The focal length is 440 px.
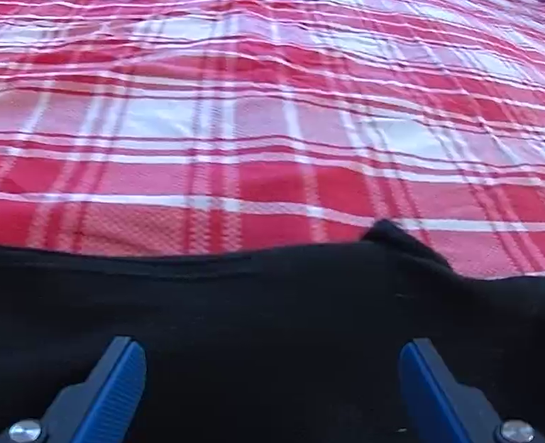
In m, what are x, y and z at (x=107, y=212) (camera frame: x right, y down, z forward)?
(-0.075, -0.004, 0.187)

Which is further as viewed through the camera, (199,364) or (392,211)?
(392,211)

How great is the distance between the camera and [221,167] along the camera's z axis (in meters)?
0.223

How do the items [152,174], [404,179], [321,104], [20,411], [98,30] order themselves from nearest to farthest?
[20,411]
[152,174]
[404,179]
[321,104]
[98,30]

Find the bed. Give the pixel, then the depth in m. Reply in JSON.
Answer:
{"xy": [246, 87], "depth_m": 0.289}

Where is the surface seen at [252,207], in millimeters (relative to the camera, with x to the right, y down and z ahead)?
(-9, -6, 203)

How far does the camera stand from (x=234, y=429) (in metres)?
0.119

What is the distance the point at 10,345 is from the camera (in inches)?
4.62

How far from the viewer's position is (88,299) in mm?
136

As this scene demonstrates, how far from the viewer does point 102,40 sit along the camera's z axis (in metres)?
0.333

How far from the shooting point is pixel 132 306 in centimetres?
13.8

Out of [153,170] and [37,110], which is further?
[37,110]

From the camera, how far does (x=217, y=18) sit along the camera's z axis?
392mm

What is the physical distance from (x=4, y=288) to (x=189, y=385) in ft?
0.242

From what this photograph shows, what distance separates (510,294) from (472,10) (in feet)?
2.196

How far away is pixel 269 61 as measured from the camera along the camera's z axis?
326 mm

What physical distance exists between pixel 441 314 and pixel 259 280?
2.76 inches

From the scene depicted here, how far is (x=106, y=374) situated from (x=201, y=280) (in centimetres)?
6.1
